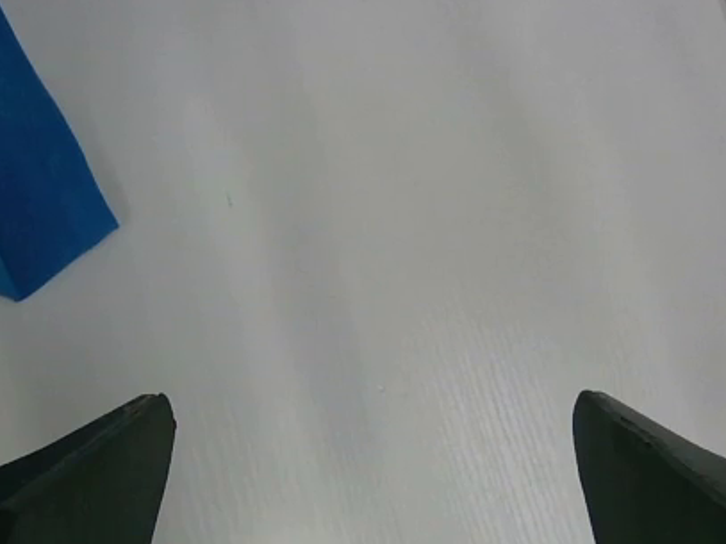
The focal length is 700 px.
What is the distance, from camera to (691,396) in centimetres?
37.3

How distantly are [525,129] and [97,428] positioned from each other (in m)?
0.318

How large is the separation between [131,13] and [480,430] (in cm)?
27.0

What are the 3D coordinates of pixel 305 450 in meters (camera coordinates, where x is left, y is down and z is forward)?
(0.027, 0.084, 0.323)

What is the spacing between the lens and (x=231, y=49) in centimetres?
36.0

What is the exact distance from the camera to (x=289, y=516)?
0.315m

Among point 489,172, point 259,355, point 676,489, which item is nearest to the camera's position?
point 676,489

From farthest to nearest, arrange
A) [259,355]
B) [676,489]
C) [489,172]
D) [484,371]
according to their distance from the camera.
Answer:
[489,172], [484,371], [259,355], [676,489]

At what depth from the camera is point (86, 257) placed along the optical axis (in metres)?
0.322

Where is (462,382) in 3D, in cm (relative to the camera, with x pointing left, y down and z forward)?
(-5.0, 5.6, 34.7)

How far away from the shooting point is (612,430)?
0.406ft

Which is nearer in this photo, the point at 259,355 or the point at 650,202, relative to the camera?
the point at 259,355

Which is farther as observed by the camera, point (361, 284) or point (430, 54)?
point (430, 54)

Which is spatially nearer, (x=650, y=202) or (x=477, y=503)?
(x=477, y=503)

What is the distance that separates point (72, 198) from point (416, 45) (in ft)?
0.638

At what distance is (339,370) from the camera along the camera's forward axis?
0.335 m

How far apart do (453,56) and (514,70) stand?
1.40 inches

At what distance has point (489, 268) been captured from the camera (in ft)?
1.193

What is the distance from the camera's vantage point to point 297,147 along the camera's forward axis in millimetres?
356

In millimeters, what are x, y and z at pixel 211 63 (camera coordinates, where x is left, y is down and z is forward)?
(76, -104, 356)

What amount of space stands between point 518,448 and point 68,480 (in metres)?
0.281

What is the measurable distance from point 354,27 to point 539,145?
0.118 meters

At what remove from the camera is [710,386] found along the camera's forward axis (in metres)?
0.377
